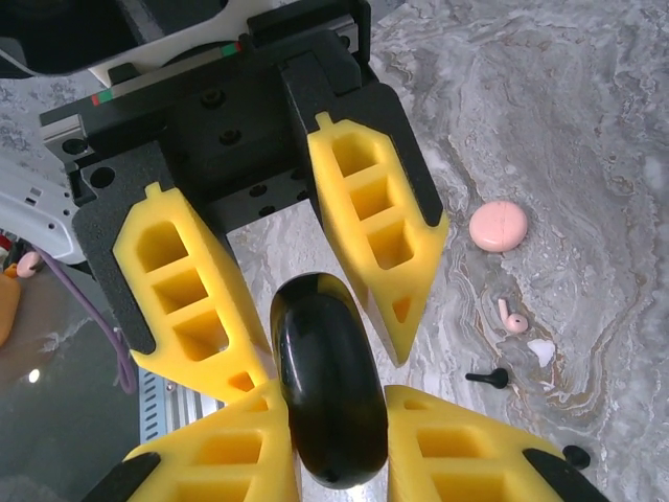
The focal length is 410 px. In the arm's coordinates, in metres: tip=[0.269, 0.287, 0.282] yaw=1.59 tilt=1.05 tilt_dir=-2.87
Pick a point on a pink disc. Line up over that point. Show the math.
Pink disc: at (498, 226)
Spot straight below the gripper: (340, 406)
Offset right in the picture ≈ 0.049 m
Offset up in the picture ≈ 0.188 m
Picture right, in the arm's axes = (cos(yaw), sin(yaw)) = (cos(1.59), sin(1.59)) = (-0.019, 1.000)
Picture up, in the arm's axes = (-sin(yaw), cos(yaw)) = (-1.000, -0.019)
Move = offset right × picture right + offset up × picture up = 0.049 × (-0.019, 1.000) + 0.188 × (-1.000, -0.019) = (-0.189, 0.045) m
New position = tip + move = (0.269, 0.287) + (-0.189, 0.045) = (0.080, 0.332) m
Length of the move = √((-0.189)² + 0.045²) = 0.194 m
Lined up to begin with (within 0.02 m)? 0.194 ≥ 0.02, so no
